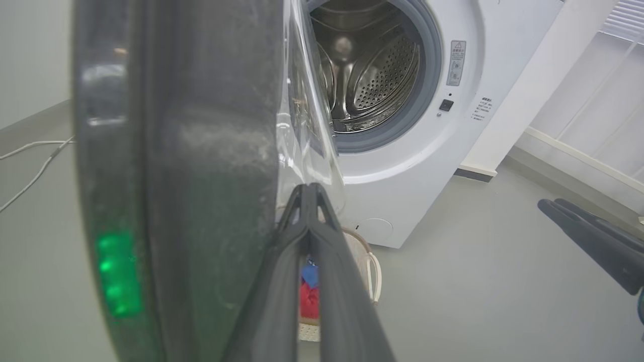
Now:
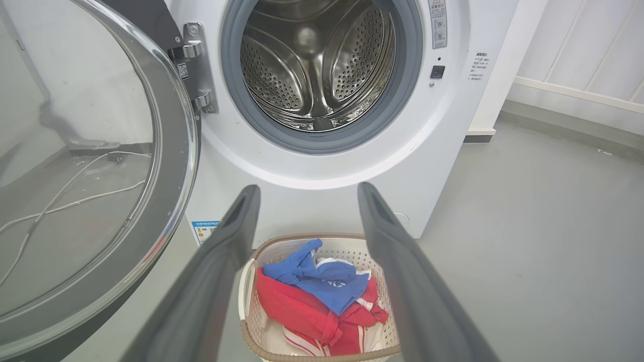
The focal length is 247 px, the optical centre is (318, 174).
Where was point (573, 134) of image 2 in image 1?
[571, 195]
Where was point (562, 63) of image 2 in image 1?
[577, 126]
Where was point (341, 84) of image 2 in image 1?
[363, 95]
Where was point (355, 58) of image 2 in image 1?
[382, 75]
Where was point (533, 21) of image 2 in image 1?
[554, 81]
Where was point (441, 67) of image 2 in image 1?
[450, 102]
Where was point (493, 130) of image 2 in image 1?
[494, 172]
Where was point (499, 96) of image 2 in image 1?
[508, 141]
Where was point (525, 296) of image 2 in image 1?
[479, 323]
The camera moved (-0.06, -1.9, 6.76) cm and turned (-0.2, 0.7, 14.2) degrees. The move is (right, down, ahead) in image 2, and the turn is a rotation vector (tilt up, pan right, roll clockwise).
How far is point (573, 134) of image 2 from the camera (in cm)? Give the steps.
Match in image 1: (571, 195)
Lens distortion: too large to triangulate
Estimated depth: about 136.8 cm
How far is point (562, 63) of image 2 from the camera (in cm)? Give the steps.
Match in image 1: (577, 126)
Lens distortion: too large to triangulate
Estimated depth: about 138.2 cm
